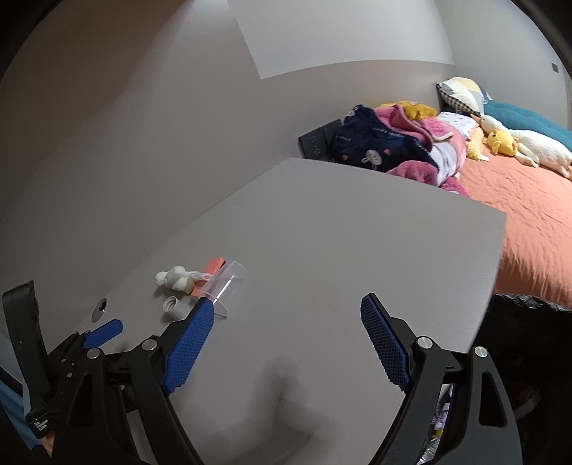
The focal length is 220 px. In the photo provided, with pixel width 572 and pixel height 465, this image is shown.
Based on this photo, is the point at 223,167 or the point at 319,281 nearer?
the point at 319,281

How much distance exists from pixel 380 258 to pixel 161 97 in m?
0.457

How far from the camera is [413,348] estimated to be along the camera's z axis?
0.070 metres

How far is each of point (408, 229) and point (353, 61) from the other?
0.650 m

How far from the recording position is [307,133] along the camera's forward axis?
1.772 ft

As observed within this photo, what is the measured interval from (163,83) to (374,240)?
45.6 cm

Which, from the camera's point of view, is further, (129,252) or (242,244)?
(129,252)

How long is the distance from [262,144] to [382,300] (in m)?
0.432

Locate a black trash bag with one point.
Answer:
(529, 343)

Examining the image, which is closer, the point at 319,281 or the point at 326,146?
the point at 319,281

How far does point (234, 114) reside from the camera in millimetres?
409

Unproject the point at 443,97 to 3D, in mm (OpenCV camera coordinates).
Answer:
(1131, -1036, 1019)

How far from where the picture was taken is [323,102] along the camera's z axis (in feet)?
1.733

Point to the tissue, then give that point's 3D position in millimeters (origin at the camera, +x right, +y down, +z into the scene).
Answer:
(175,277), at (-145, 47, 259)

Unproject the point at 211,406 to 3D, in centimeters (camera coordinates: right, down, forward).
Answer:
(-7.2, 15.7, 15.8)

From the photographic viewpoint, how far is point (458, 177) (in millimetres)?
657

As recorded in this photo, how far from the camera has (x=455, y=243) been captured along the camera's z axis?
20.0cm

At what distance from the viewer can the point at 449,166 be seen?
529 mm

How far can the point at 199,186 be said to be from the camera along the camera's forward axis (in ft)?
1.416
